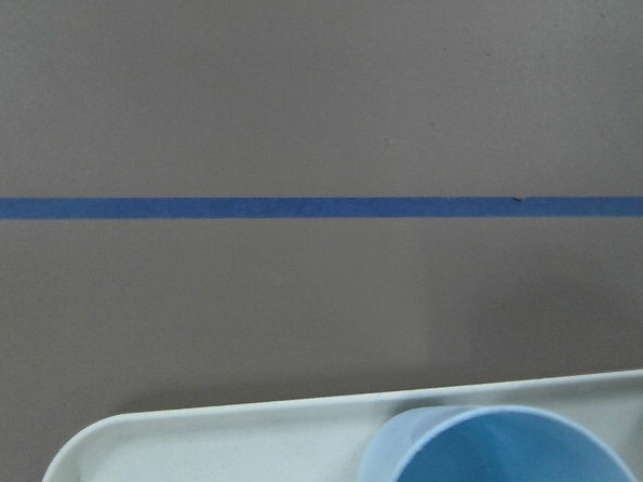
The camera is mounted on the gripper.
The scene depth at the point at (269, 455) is 0.206 meters.
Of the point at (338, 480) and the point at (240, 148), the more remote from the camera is the point at (240, 148).
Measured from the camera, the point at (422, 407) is 0.210 meters away.
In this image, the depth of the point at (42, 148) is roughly 0.234 meters.
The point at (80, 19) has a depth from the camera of 0.248 meters.
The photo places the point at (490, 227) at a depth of 0.233 meters.
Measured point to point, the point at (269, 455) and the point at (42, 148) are 0.171 meters apart.
